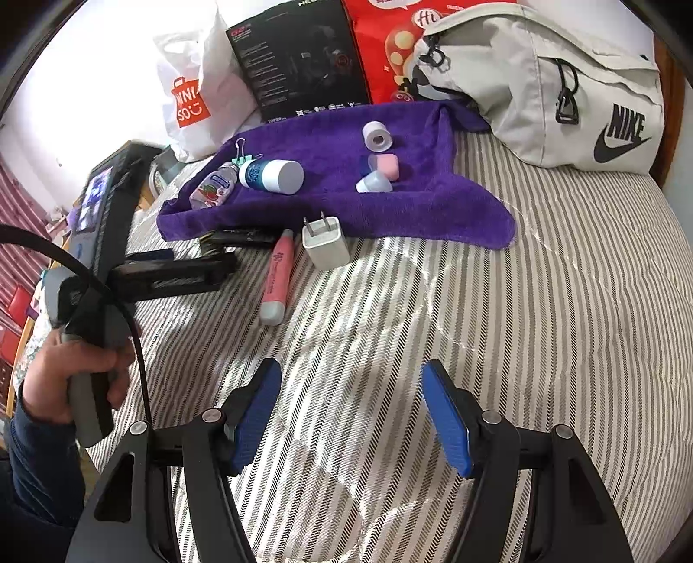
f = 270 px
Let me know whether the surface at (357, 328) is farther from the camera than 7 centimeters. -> Yes
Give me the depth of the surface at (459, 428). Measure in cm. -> It's 7.0 centimeters away.
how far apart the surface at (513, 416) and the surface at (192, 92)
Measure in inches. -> Straight line: 22.3 inches.
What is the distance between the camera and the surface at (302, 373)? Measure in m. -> Around 0.155 meters.
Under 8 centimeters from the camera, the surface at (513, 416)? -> No
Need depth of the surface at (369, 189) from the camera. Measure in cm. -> Close to 19.8 centimeters.
